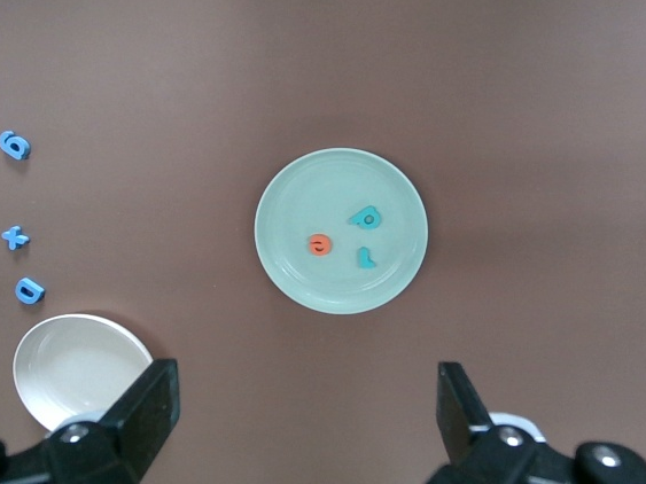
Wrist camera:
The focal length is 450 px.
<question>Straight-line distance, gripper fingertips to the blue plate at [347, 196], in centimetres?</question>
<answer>36.8 centimetres in a straight line.</answer>
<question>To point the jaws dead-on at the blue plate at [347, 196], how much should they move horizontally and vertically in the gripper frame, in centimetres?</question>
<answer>The gripper should go 2.1 centimetres right and 3.4 centimetres up.</answer>
